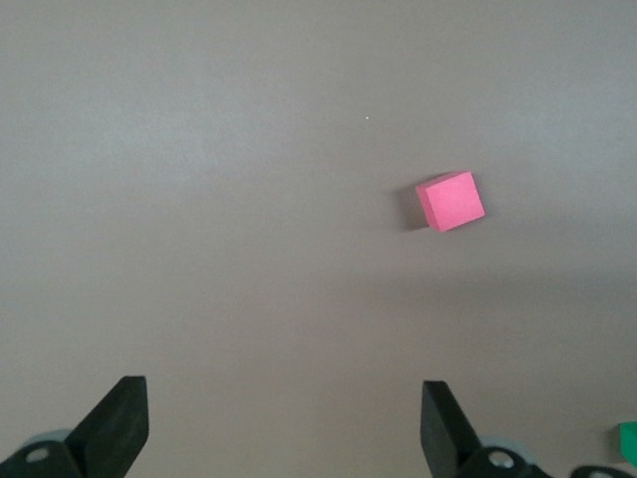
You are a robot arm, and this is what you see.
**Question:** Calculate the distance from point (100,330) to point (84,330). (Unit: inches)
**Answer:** 0.9in

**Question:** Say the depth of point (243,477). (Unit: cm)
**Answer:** 70.4cm

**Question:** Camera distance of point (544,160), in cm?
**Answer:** 63.1cm

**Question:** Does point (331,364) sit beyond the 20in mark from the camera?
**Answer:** Yes

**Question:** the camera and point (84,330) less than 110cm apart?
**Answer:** Yes

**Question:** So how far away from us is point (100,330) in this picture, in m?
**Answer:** 0.672m

